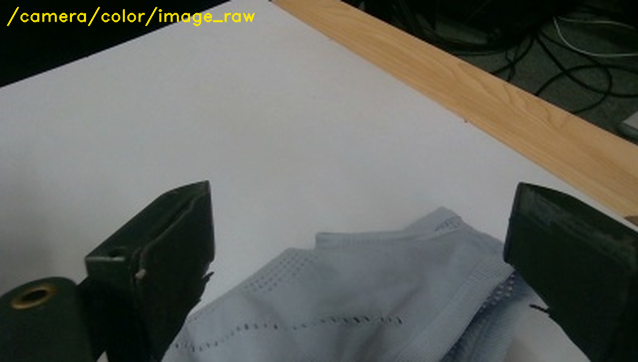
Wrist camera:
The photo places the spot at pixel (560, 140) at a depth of 30.7 centimetres.
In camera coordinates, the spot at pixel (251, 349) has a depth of 18.9 centimetres.
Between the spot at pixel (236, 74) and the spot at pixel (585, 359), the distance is 37.9 centimetres.
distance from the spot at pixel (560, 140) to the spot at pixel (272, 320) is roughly 28.5 centimetres
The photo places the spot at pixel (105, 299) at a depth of 6.3 centimetres.
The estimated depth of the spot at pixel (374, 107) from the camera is 33.4 centimetres.
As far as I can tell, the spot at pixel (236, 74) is 39.6 centimetres from the camera.
